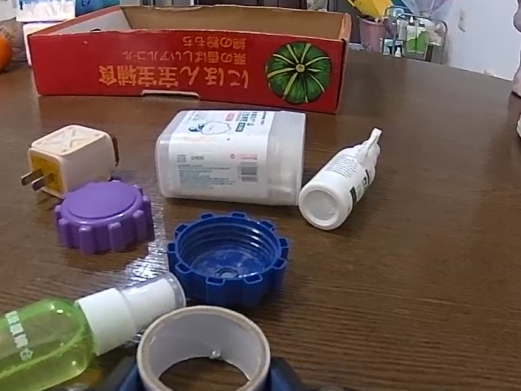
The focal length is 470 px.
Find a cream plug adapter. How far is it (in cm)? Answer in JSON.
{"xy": [69, 158], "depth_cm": 26.8}
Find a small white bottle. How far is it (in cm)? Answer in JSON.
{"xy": [336, 185], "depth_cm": 24.0}
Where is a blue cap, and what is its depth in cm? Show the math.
Location: (228, 262)
Opposite edges: (167, 248), (285, 270)
Span in the image = √((285 - 167)² + (270 - 248)²) = 120 px
Actual span ≈ 5.2 cm
Depth = focal length · actual span / span in the image = 470 · 5.2 / 120 = 20.4 cm
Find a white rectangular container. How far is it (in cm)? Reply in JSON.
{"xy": [230, 158], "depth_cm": 24.9}
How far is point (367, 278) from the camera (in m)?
0.219
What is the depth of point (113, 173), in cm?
31.4
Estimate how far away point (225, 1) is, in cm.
432.9
